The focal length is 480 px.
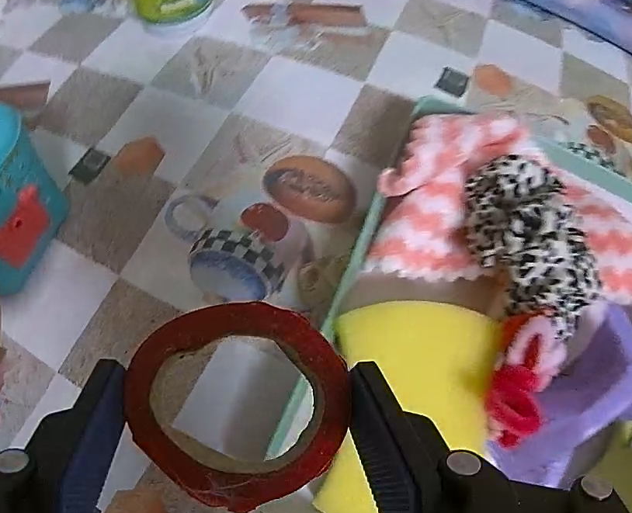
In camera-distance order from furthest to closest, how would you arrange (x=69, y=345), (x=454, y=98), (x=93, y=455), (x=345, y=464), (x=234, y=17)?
1. (x=234, y=17)
2. (x=454, y=98)
3. (x=69, y=345)
4. (x=345, y=464)
5. (x=93, y=455)

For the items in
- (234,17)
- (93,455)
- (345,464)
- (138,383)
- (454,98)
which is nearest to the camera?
(93,455)

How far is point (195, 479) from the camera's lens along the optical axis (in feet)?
0.35

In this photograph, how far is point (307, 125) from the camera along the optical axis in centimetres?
28.2

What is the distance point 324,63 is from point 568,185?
0.578 ft

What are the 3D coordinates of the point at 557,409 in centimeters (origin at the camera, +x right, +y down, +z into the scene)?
(10.9, 6.6, 18.5)

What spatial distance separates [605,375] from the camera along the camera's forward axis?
183 millimetres

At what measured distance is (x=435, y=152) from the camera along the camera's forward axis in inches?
8.40

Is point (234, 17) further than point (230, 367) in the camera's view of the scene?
Yes

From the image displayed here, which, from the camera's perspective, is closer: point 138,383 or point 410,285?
point 138,383

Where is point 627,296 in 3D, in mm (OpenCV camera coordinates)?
(162, 21, 206)

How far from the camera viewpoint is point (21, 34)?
1.060 feet

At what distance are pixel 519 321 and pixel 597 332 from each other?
0.180ft

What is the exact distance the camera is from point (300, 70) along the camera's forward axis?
302 millimetres

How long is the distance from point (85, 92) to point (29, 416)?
0.22 meters

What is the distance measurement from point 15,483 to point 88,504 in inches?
0.70

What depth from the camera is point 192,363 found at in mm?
219

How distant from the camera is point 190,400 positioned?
0.693 feet

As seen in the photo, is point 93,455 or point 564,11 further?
point 564,11

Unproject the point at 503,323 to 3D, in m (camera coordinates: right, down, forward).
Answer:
(0.084, 0.029, 0.199)

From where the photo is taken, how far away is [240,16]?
32.7cm

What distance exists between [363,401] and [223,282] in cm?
14.6

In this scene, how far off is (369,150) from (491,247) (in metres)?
0.10
